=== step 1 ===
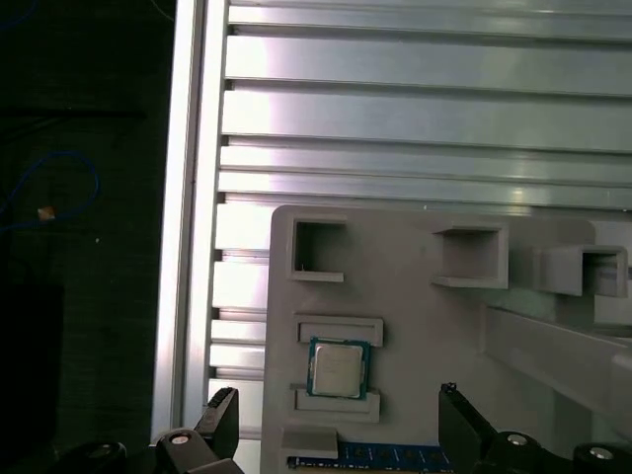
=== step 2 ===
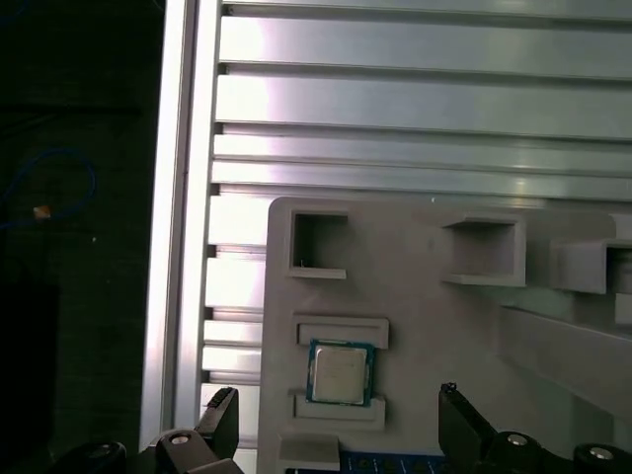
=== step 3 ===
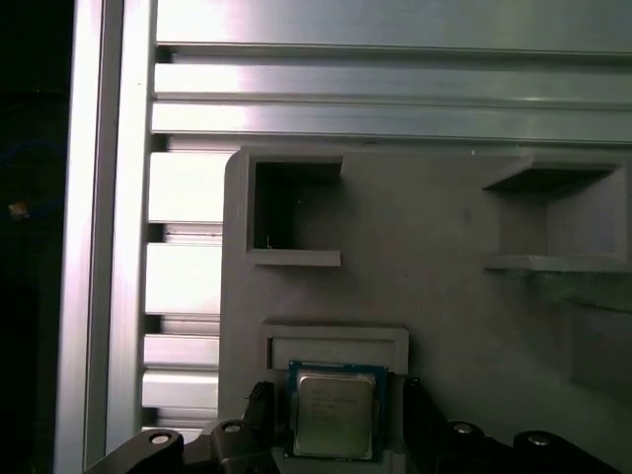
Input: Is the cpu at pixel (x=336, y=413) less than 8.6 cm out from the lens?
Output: no
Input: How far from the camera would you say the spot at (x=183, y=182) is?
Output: I'd say 17.3 cm.
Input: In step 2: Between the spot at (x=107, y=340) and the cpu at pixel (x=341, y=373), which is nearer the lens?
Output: The cpu at pixel (x=341, y=373), it seems.
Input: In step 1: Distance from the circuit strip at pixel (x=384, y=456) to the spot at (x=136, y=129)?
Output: Just about 118.2 cm.
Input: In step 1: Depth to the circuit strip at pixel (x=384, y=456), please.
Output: The circuit strip at pixel (x=384, y=456) sits about 24.3 cm away.
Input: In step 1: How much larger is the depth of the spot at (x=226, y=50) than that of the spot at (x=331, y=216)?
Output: 5.2 cm.
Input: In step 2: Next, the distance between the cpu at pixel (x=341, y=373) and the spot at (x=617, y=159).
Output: About 22.5 cm.
